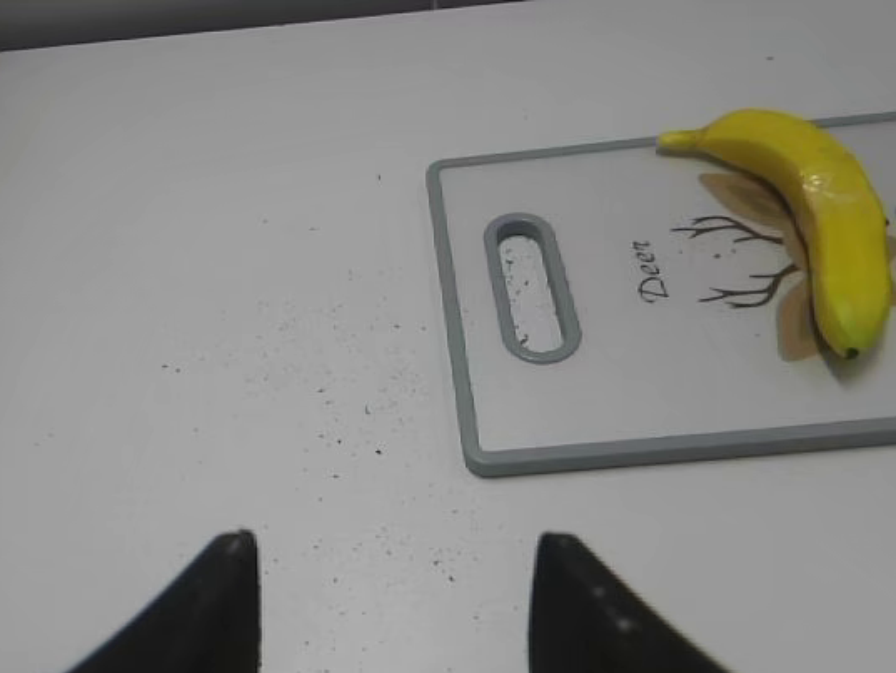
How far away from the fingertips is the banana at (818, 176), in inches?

15.8

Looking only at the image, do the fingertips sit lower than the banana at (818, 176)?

yes

